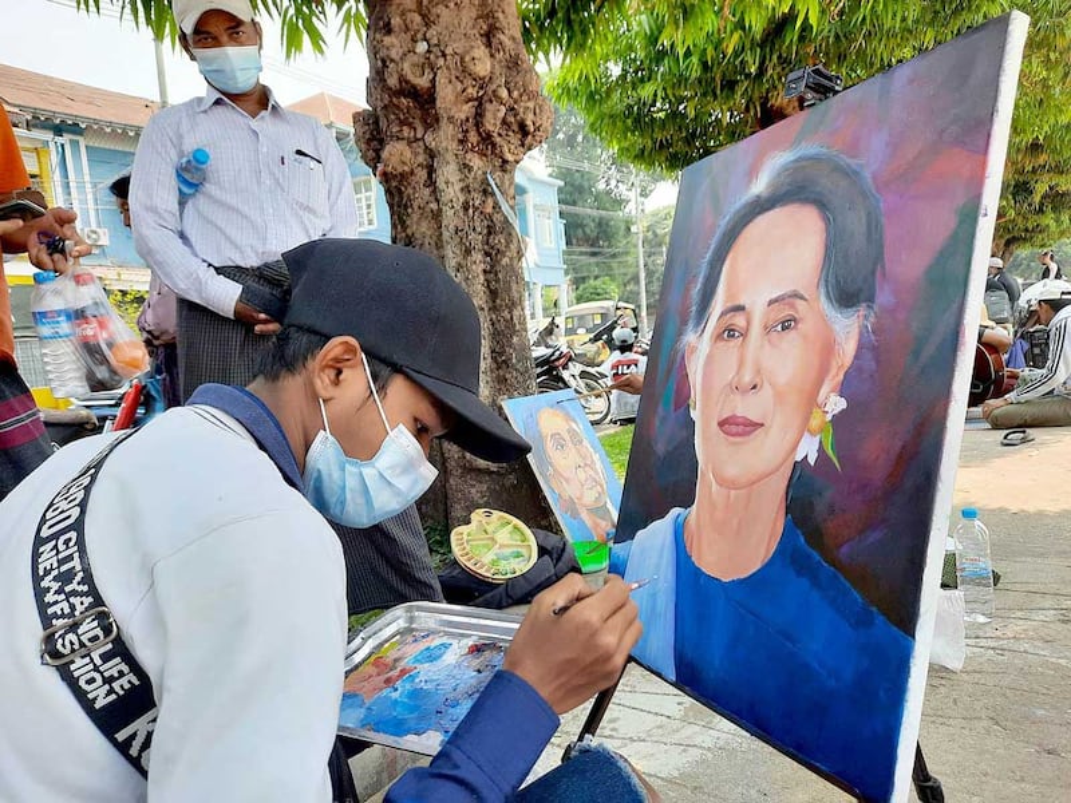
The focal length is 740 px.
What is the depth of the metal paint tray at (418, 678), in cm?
139.4
